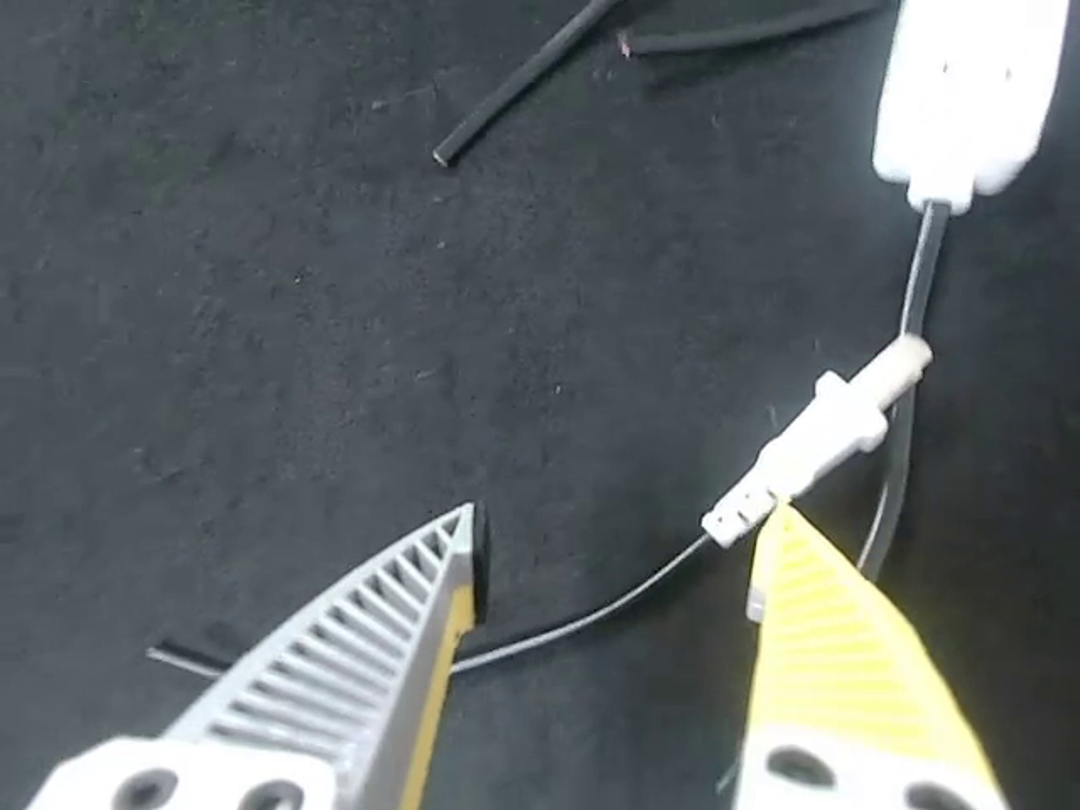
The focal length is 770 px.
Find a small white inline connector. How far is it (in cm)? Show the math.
Pixel: (819, 442)
Opposite edges: (749, 530), (913, 334)
Apparent span = sqrt((913 - 749)^2 + (530 - 334)^2) = 256 px
Actual span ≈ 5.0 cm
Distance from the camera = focal length * actual span / apparent span = 770 * 5.0 / 256 = 15.0 cm
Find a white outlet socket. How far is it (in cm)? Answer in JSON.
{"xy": [959, 85], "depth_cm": 15.7}
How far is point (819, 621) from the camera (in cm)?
9.8
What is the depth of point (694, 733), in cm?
15.0
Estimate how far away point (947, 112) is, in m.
0.16
